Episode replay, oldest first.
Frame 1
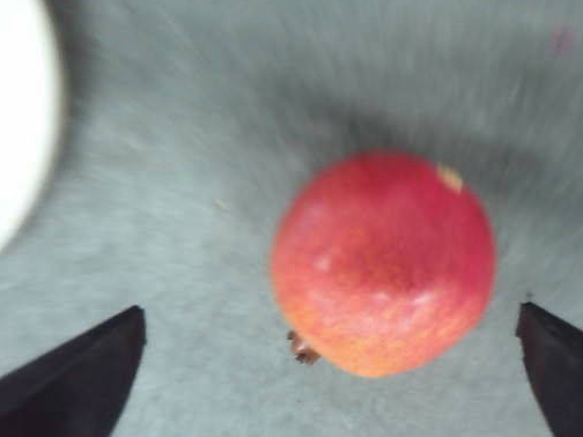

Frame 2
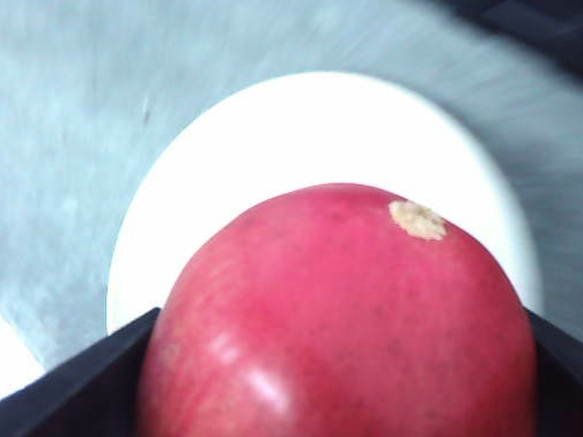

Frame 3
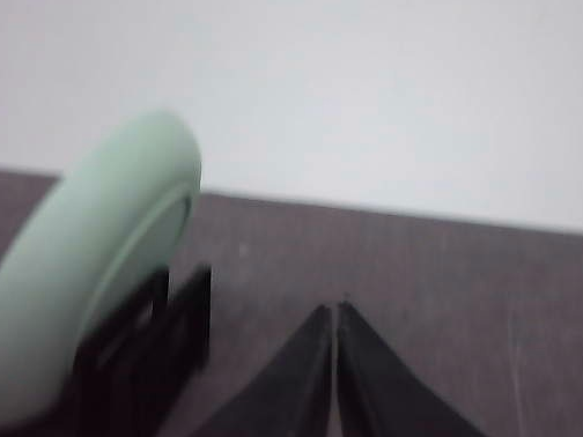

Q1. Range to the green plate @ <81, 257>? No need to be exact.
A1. Approximately 0.24 m.

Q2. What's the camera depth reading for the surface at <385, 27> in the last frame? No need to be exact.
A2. Approximately 0.64 m.

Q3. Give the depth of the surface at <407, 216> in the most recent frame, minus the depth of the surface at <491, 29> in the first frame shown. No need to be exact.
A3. 0.51 m.

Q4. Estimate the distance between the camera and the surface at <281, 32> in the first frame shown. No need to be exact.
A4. Approximately 0.23 m.

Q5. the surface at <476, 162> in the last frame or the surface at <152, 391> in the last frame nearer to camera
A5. The surface at <152, 391> in the last frame.

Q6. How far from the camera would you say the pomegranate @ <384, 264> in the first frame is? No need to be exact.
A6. Approximately 0.16 m.

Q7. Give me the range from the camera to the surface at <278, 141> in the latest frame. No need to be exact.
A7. Approximately 0.72 m.

